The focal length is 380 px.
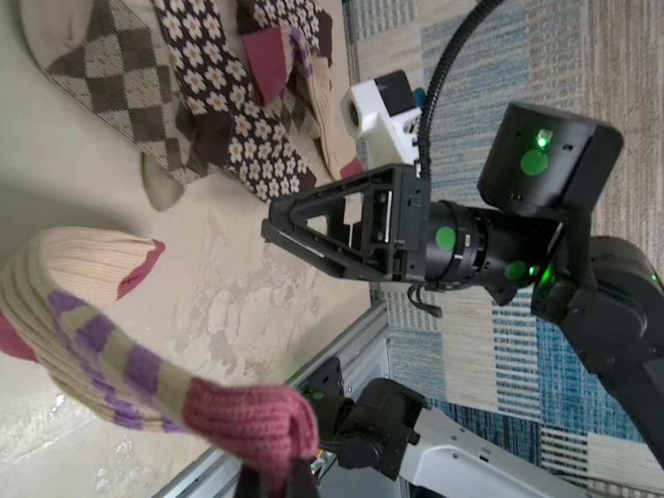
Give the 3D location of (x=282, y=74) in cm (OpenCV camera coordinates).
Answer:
(-5.5, -17.1, 39.4)

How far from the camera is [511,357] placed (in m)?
0.654

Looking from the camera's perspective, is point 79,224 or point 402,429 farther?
point 402,429

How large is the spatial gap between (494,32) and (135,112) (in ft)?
1.718

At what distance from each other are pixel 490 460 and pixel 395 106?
0.319 metres

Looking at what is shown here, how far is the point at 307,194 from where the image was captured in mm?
238

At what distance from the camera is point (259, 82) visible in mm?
385

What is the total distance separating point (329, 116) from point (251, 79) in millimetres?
147

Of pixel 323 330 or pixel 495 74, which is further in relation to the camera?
pixel 495 74

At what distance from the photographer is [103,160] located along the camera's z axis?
0.263 m

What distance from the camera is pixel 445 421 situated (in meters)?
0.412

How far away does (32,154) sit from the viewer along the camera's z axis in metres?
0.223

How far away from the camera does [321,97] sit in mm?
472

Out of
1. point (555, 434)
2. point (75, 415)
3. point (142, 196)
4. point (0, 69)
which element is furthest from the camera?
point (555, 434)

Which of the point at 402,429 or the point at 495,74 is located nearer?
the point at 402,429

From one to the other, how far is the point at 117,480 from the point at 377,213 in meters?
0.266

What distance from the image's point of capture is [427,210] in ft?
0.797

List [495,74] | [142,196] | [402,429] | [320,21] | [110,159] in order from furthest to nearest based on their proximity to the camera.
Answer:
[495,74], [320,21], [402,429], [142,196], [110,159]

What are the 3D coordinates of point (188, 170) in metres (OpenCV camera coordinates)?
(-0.131, -0.066, 0.328)

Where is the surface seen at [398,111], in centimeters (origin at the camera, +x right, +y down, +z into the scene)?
(4.7, -9.5, 28.7)

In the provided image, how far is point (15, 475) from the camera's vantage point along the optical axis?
20.9cm

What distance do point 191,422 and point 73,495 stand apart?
250 mm

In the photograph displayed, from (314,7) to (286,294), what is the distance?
362 millimetres
